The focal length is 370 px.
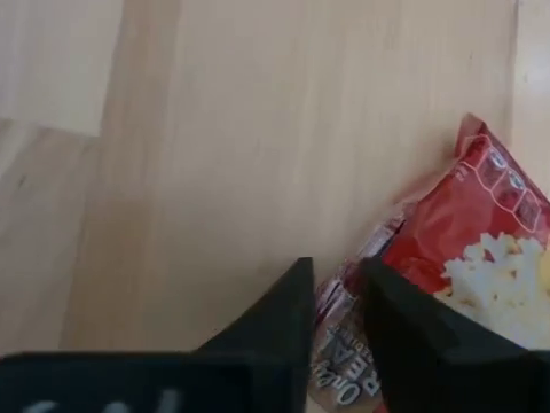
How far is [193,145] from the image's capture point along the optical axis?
94mm

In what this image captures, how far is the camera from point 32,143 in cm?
8.4

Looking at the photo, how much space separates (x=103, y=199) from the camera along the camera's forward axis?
0.088m

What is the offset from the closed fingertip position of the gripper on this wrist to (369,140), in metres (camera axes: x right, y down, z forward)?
(0.008, -0.039, 0.000)

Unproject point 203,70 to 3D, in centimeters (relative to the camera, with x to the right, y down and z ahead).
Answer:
(-1.8, -3.4, 9.6)

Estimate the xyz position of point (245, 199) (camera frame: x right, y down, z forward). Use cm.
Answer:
(-0.7, -0.2, 9.7)

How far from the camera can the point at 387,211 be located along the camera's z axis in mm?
105

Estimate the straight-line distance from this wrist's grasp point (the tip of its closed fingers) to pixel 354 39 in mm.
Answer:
69

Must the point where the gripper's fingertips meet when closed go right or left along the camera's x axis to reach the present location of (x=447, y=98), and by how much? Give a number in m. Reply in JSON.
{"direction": "right", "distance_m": 0.037}

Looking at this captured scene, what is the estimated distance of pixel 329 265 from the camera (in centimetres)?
10.0

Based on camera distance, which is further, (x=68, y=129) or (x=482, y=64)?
(x=482, y=64)

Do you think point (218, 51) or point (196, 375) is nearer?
point (196, 375)

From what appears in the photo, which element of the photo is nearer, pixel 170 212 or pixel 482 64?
pixel 170 212

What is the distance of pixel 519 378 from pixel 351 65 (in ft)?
0.302

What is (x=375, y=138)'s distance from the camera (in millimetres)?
108

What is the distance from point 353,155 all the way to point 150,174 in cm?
5.5

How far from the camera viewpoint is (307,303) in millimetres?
82

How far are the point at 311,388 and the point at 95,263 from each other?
0.059 meters

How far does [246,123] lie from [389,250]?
50mm

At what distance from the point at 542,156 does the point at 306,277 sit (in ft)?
0.348

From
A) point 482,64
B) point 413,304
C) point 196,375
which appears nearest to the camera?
point 196,375

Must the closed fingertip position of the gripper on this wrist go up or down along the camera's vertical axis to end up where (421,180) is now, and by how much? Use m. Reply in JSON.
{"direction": "up", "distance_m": 0.027}

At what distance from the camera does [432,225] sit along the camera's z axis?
0.098 meters

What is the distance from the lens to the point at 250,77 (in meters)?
0.099

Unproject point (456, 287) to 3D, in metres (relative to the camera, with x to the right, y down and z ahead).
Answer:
(0.050, 0.022, 0.097)

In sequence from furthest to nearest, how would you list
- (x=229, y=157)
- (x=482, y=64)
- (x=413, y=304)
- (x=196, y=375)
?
(x=482, y=64) → (x=229, y=157) → (x=413, y=304) → (x=196, y=375)
